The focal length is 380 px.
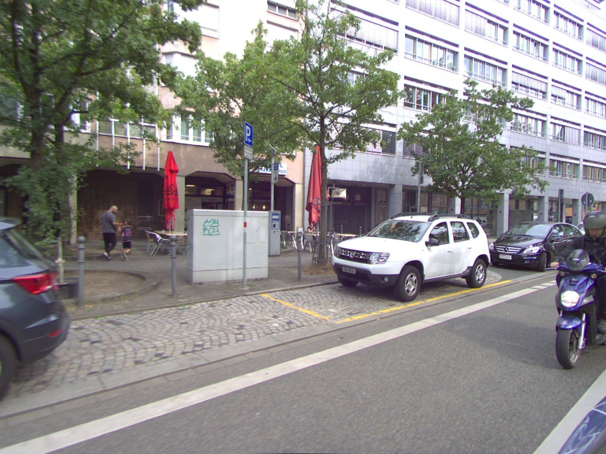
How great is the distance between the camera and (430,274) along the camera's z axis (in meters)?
7.65

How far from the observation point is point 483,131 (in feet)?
67.7

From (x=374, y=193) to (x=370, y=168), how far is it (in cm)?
390

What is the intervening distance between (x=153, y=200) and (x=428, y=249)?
54.2 feet

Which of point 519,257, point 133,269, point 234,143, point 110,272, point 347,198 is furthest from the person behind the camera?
point 347,198

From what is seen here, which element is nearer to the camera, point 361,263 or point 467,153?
point 361,263

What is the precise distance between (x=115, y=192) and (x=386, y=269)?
16.8 metres

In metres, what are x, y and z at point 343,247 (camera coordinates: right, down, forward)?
(0.84, 0.40, 7.76)

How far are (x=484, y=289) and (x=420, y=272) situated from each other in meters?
2.14

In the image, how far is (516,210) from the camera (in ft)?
117

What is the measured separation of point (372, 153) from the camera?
78.2 ft

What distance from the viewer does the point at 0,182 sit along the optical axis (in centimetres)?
620

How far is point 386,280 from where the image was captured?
7.00 m

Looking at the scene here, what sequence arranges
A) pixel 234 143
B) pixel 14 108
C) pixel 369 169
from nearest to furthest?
pixel 14 108
pixel 234 143
pixel 369 169

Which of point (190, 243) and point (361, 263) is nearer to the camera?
point (361, 263)

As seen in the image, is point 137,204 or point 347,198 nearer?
point 137,204

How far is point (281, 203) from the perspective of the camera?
78.4ft

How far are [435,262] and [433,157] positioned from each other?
1462 cm

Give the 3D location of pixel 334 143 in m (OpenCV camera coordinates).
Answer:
(0.92, -2.35, 10.91)

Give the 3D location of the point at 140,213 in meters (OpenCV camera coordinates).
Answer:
(-8.59, -0.67, 19.85)

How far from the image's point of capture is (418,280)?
731cm

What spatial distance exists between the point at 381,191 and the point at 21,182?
24823 millimetres

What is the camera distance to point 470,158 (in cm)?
2059
